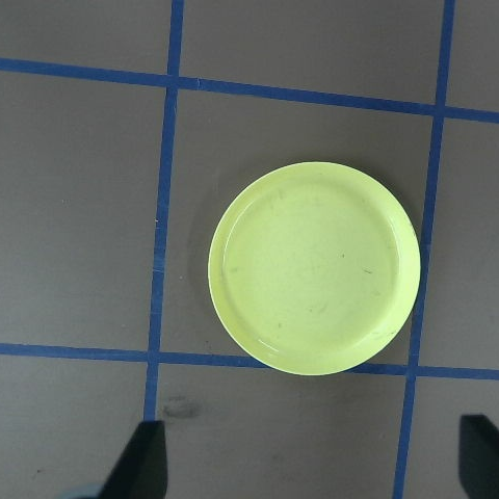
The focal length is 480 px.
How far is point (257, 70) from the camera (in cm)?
41.1
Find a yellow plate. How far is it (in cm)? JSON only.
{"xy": [315, 260], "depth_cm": 42.8}
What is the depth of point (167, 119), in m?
0.407
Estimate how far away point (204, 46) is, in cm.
40.4
